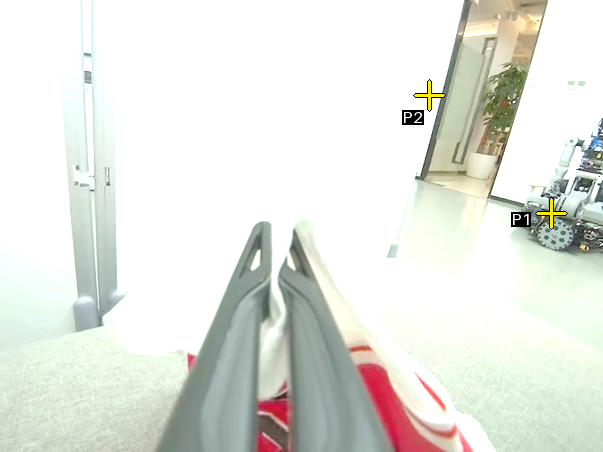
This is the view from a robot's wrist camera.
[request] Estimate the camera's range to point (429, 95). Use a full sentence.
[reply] The range from the camera to point (429, 95) is 1032 millimeters.
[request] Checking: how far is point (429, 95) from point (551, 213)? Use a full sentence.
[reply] The actual distance between point (429, 95) and point (551, 213) is close to 2151 millimeters.
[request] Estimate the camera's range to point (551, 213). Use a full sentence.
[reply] Point (551, 213) lies at roughly 2528 millimeters from the camera.
